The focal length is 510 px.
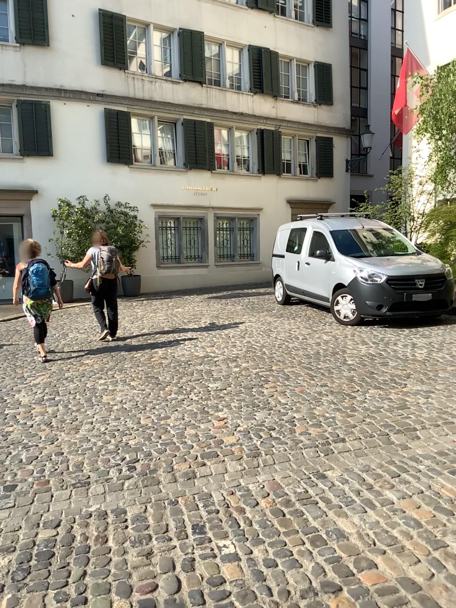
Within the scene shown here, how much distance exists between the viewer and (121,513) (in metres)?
2.82

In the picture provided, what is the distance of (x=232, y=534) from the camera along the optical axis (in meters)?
2.54

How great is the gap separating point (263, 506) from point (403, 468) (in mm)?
979

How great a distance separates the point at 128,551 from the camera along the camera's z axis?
96.6 inches

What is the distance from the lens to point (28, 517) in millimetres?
2826

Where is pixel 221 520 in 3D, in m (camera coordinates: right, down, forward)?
(-0.04, 1.15, 2.68)

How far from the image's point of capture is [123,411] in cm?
449

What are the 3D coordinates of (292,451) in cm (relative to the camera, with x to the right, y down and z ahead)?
(43, 103, 349)

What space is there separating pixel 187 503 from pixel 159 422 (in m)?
1.33

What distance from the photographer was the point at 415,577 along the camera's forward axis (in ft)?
7.02

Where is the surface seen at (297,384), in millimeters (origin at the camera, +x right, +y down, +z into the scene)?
(658, 800, 4910)

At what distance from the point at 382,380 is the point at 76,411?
2904 mm

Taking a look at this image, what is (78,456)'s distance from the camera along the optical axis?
11.9 feet

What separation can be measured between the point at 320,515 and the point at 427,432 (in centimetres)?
145

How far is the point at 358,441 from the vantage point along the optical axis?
3.59 metres

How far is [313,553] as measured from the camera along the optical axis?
2.34 metres
